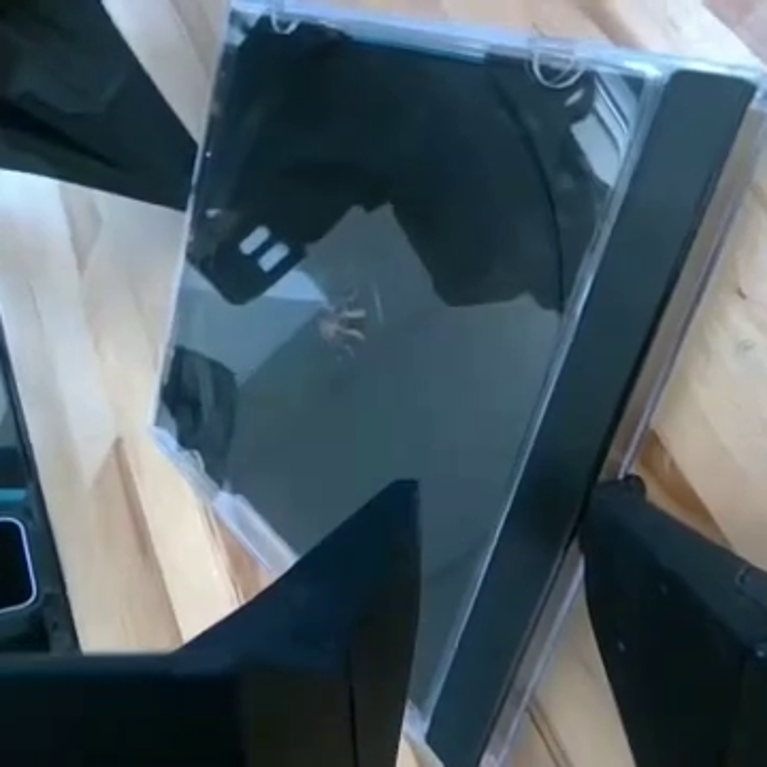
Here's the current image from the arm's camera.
Along the approach direction, how far must the gripper still advance to reach the case located at (469, 184)? Tell me briefly.
=> 39 millimeters or so.
Is the gripper's aim off the case located at (469, 184) by no more than 20 millimeters? True or false?
=> false
